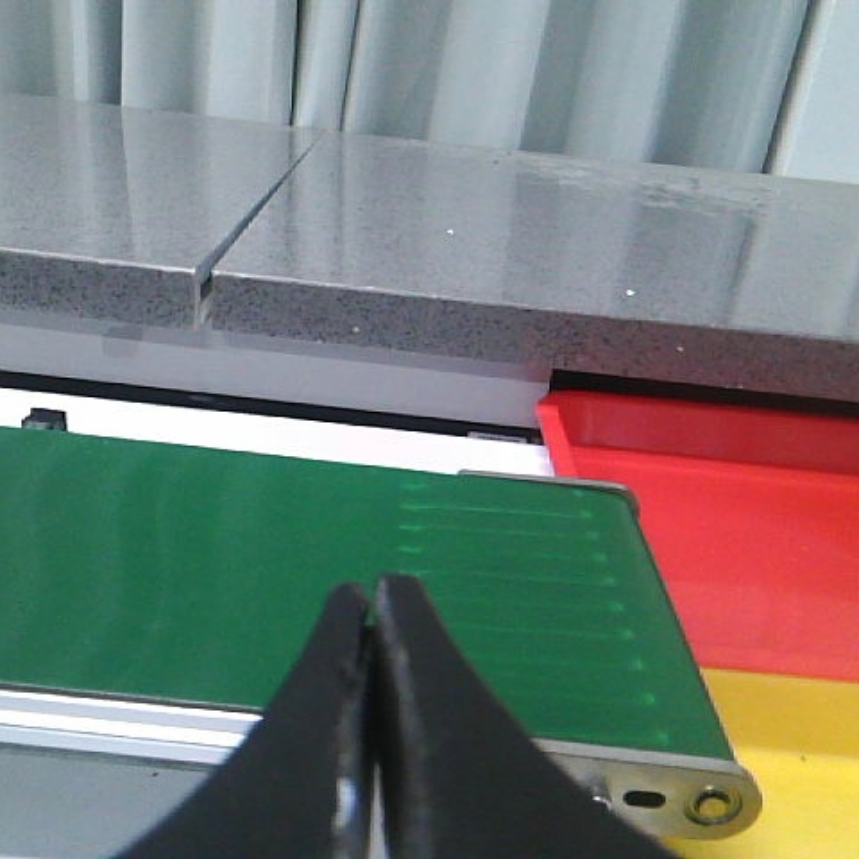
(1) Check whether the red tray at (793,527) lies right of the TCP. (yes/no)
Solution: Yes.
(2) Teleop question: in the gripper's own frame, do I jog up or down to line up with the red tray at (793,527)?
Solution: Down.
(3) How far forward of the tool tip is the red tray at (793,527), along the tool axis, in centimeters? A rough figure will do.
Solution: 34 centimeters.
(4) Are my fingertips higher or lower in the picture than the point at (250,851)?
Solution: Higher.
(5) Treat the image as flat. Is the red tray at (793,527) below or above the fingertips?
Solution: Above.
